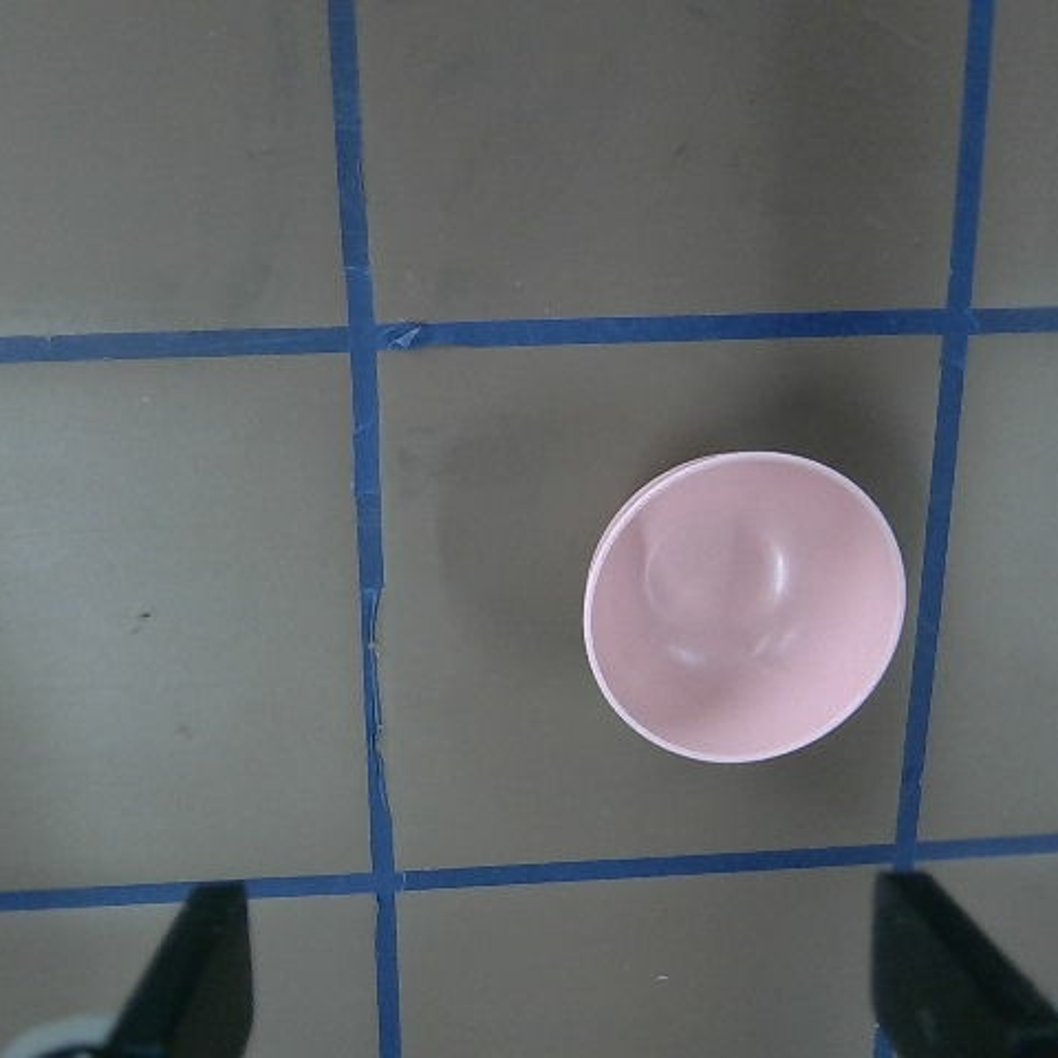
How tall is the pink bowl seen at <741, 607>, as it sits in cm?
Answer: 5.1 centimeters.
